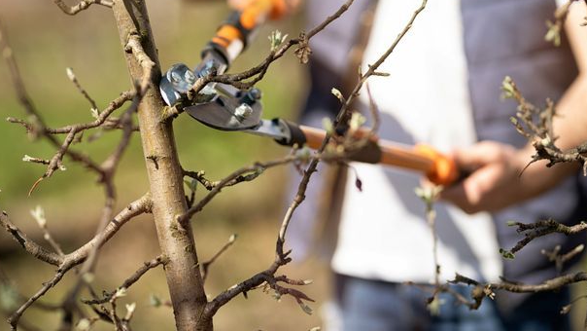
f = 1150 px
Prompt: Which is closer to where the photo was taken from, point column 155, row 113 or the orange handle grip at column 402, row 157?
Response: Point column 155, row 113

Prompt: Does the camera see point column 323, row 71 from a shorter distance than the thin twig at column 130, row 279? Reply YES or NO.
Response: NO

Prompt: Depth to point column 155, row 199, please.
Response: 190.9cm

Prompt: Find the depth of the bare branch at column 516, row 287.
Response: 188.7cm

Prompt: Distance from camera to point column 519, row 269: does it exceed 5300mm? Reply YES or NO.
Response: NO

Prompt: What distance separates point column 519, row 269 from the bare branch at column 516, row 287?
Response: 109.8cm

